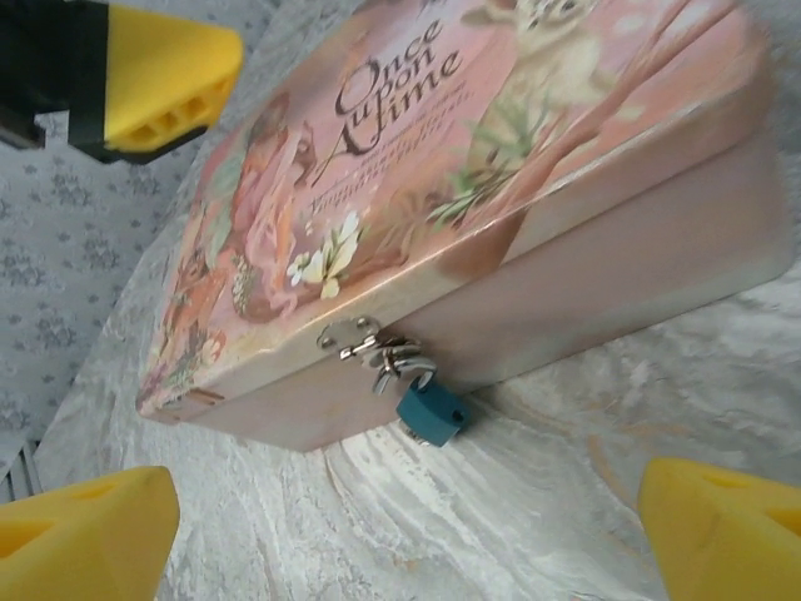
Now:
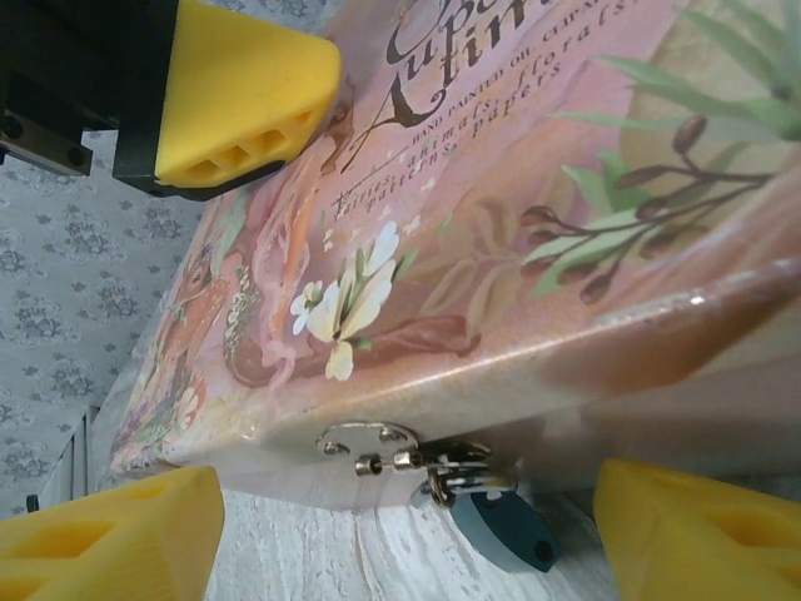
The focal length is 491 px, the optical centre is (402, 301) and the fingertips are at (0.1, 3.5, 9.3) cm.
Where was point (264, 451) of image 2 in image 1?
[281, 357]
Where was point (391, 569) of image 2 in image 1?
[356, 477]
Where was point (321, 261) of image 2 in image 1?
[305, 241]
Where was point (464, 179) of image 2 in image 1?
[395, 183]
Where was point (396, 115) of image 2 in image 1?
[348, 149]
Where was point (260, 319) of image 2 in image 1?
[263, 284]
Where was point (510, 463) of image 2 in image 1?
[431, 348]
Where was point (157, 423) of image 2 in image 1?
[182, 370]
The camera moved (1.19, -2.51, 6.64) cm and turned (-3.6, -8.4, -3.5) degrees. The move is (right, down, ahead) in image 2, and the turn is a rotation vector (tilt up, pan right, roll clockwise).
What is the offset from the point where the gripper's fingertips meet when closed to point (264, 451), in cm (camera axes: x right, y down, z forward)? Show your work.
Match in image 1: (281, 357)
Lens distortion: small
Corrected for the turn = (281, 357) rotated by (3.6, 8.4, 3.5) degrees = (353, 320)
Disparity in y = 320 - 451 = -131 px
Pixels from centre = 320 - 301 = 19 px
Depth = (focal length * move down - pixels from centre * move ahead) / disparity = (491 * (-2.51) - 19 * 6.64) / (-131) = (-1232.41 - 126.16) / (-131) = -1358.57 / (-131) = 10.4 cm
Right of the camera = (x - centre x) * depth / focal length = (264 - 402) * 10.4 / 491 = -2.9 cm
Down from the camera = (y - centre y) * depth / focal length = (451 - 301) * 10.4 / 491 = 3.2 cm
From the fingertips = (right, down, depth) - fingertips = (-2.9, 3.2, 10.4) - (0.1, 3.5, 9.3) = (-3.0, -0.3, 1.1) cm
If I closed now, would that point be between the fingertips? maybe
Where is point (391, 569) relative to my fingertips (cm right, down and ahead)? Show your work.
Match in image 1: (356, 477)
Lens distortion: small
Corrected for the turn = (356, 477) rotated by (3.6, 8.4, 3.5) degrees = (419, 441)
Disparity in y = 441 - 569 = -128 px
Pixels from centre = 441 - 301 = 140 px
Depth = (focal length * move down - pixels from centre * move ahead) / disparity = (491 * (-2.51) - 140 * 6.64) / (-128) = (-1232.41 - 929.6) / (-128) = -2162.01 / (-128) = 16.9 cm
Right of the camera = (x - centre x) * depth / focal length = (391 - 402) * 16.9 / 491 = -0.4 cm
Down from the camera = (y - centre y) * depth / focal length = (569 - 301) * 16.9 / 491 = 9.2 cm
From the fingertips = (right, down, depth) - fingertips = (-0.4, 9.2, 16.9) - (0.1, 3.5, 9.3) = (-0.5, 5.7, 7.6) cm
If I closed now, would that point be between the fingertips? no
